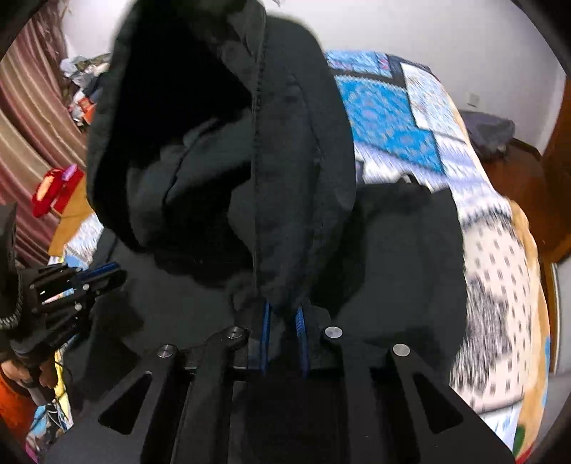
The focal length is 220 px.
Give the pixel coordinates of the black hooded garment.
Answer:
(221, 144)

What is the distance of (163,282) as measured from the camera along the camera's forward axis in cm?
19.2

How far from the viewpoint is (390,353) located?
2.37 inches

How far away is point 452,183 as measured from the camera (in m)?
0.25

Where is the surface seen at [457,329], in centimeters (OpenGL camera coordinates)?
(13.0, -6.8, -11.0)

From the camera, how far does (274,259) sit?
0.09 meters

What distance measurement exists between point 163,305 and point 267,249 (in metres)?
0.15

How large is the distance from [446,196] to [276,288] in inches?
7.46

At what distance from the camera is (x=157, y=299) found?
0.603ft

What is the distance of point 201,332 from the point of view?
0.504 ft

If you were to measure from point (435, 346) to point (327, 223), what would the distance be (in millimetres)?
122

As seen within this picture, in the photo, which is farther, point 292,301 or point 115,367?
point 115,367

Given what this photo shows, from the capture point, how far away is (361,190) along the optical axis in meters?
0.19

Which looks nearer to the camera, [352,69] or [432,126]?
[432,126]

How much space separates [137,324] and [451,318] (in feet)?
0.90

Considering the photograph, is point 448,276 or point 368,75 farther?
point 368,75

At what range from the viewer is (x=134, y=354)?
16.1 cm

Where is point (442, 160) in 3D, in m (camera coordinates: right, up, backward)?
(0.267, 0.123, -0.272)
